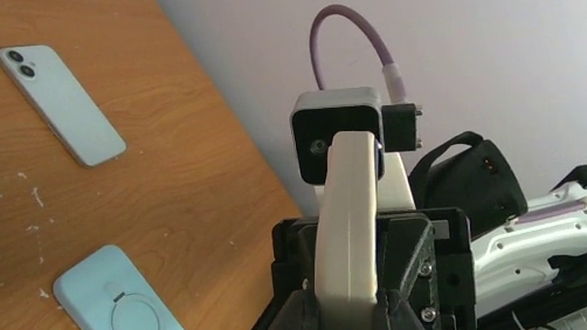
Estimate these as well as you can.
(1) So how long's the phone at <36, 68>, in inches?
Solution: The actual length of the phone at <36, 68> is close to 5.7 inches.
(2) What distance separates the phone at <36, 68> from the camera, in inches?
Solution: The phone at <36, 68> has a depth from the camera of 18.8 inches.
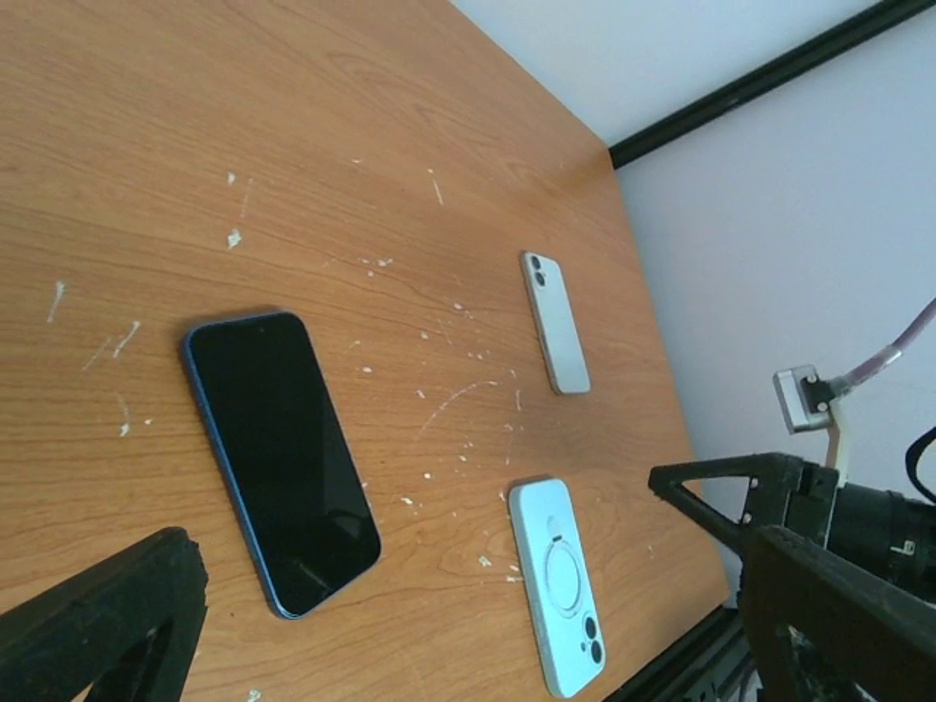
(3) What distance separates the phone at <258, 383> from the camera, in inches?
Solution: The phone at <258, 383> has a depth from the camera of 11.2 inches.
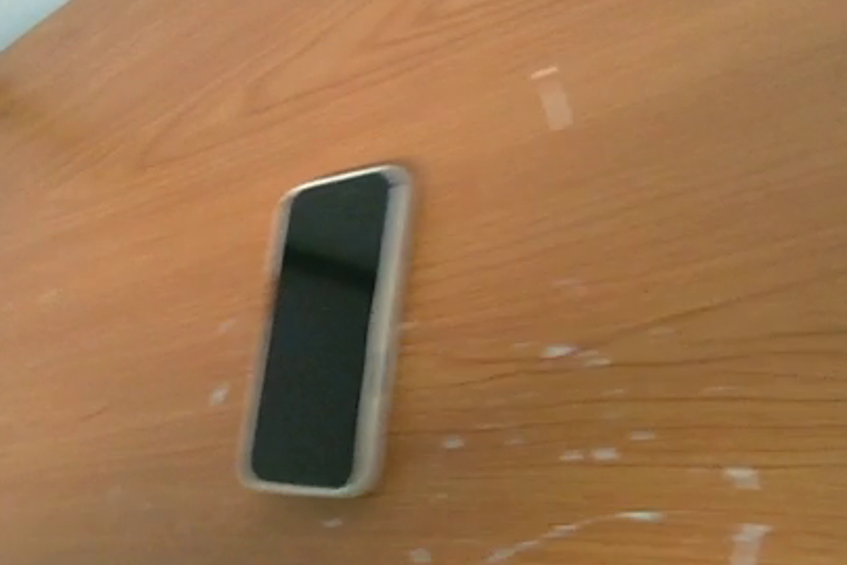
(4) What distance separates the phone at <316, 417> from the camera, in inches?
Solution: The phone at <316, 417> has a depth from the camera of 14.4 inches.
